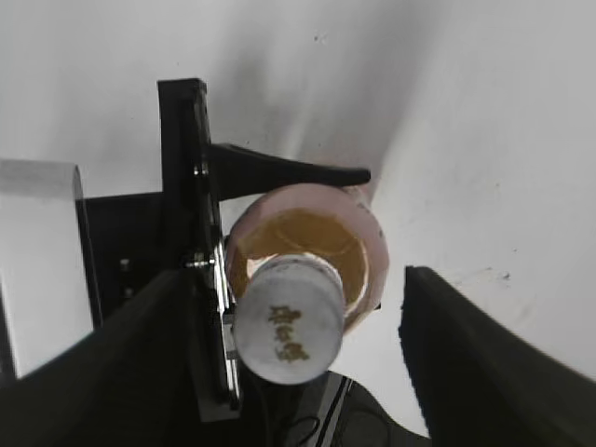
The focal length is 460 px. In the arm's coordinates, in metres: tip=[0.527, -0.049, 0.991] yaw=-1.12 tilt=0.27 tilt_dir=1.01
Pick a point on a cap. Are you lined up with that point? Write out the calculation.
Cap: at (289, 331)
Going straight down, the gripper lands at: (295, 302)
Error right in the image ≈ -0.001 m
Error up in the image ≈ -0.004 m
Image right, in the arm's axes = (cos(yaw), sin(yaw)) = (cos(-1.12), sin(-1.12)) = (0.436, -0.900)
Image up, in the arm's axes = (-sin(yaw), cos(yaw)) = (0.900, 0.436)
Move = error right × image right + error up × image up = -0.001 × (0.436, -0.900) + (-0.004) × (0.900, 0.436) = (-0.004, -0.001) m
Goal = tip + move = (0.527, -0.049) + (-0.004, -0.001) = (0.523, -0.050) m
Length of the move = √((-0.004)² + (-0.001)²) = 0.004 m
Lined up (within 0.02 m)? 0.004 < 0.02, so yes
